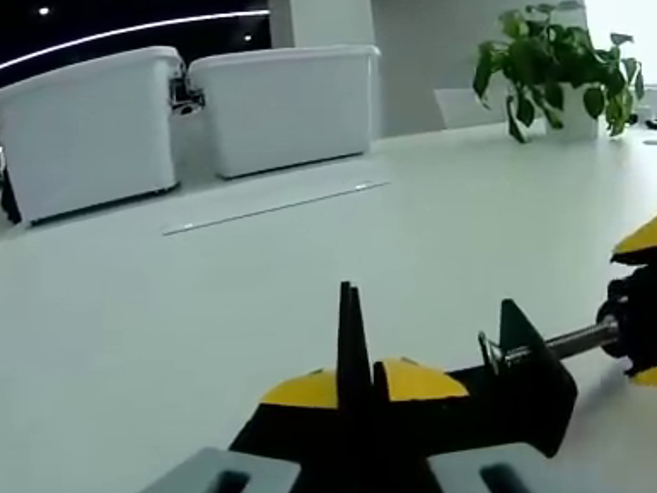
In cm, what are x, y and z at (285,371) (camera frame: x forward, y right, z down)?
(15.2, -1.9, 5.5)

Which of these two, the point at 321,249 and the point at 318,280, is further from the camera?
the point at 321,249

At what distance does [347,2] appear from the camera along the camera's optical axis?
2.63 m

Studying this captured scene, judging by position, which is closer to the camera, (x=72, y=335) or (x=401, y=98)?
(x=72, y=335)

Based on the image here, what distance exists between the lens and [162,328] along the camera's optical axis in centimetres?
19.5

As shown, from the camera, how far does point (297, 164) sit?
77.6 centimetres

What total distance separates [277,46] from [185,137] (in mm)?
2796

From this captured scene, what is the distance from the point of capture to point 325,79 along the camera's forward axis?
0.69 meters

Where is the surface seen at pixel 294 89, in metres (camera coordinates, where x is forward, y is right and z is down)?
(0.674, -0.074, -0.312)

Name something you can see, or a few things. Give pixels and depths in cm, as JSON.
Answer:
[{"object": "potted plant", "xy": [552, 69], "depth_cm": 56.5}, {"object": "black fixture", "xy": [517, 381], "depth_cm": 8.8}, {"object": "black knob", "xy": [644, 311], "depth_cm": 7.9}, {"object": "white desk", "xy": [116, 321], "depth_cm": 20.4}]

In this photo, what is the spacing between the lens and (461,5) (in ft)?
8.87

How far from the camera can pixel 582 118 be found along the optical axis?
0.60 m

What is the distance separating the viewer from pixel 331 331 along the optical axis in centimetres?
17.8

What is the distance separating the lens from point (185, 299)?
0.751 ft

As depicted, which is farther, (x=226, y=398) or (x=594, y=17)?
(x=594, y=17)

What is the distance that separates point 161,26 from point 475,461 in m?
5.65

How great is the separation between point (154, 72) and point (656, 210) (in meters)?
0.76

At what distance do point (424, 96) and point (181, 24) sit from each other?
12.032 ft
